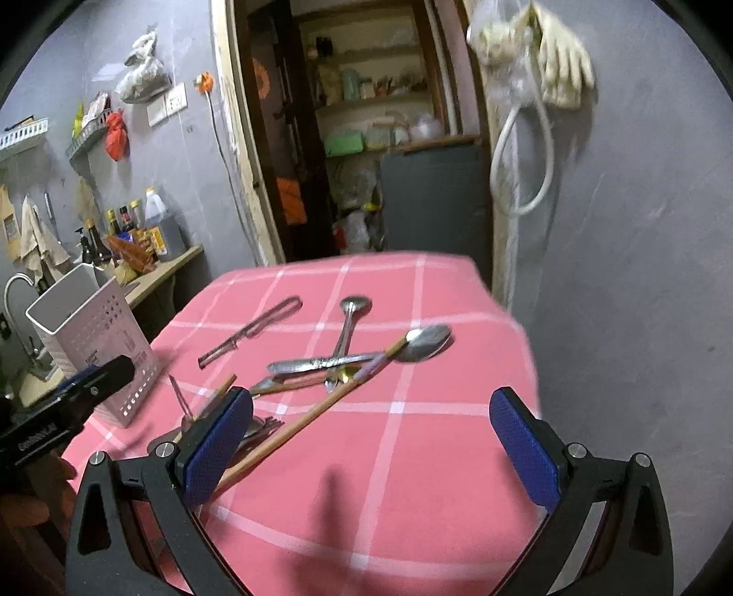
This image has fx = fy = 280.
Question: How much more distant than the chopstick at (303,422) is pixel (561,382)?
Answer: Subtracting the depth of the chopstick at (303,422) from that of pixel (561,382) gives 44.8 centimeters.

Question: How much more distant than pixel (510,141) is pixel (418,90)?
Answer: Subtracting the depth of pixel (510,141) from that of pixel (418,90) gives 91.2 centimeters.

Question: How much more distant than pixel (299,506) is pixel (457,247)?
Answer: Subtracting the depth of pixel (299,506) from that of pixel (457,247) gives 97.6 centimeters.

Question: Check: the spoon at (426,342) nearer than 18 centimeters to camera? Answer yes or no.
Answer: no

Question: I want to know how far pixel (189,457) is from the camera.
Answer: Pixel (189,457) is at a depth of 6.0 centimeters.

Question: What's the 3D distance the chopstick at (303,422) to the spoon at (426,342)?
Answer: The distance separating the chopstick at (303,422) and the spoon at (426,342) is roughly 11.9 centimeters.

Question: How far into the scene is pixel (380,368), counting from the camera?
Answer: In this image, the depth of pixel (380,368) is roughly 23.3 centimeters.

